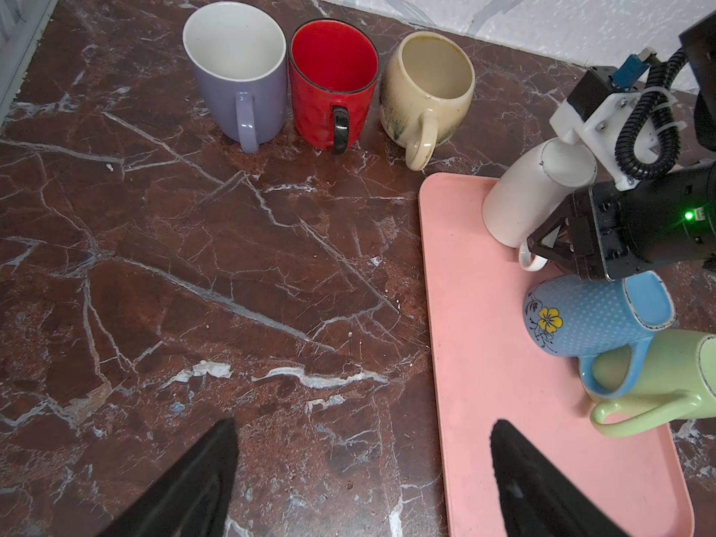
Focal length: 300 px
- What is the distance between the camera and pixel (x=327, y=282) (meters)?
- about 0.313 m
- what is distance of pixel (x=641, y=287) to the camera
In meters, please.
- about 0.253 m
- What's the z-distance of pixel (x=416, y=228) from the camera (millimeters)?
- about 351 mm
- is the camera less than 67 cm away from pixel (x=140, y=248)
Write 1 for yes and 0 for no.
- 1
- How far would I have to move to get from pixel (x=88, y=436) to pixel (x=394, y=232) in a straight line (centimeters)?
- about 31.8 cm
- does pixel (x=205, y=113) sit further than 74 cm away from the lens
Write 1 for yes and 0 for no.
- 0
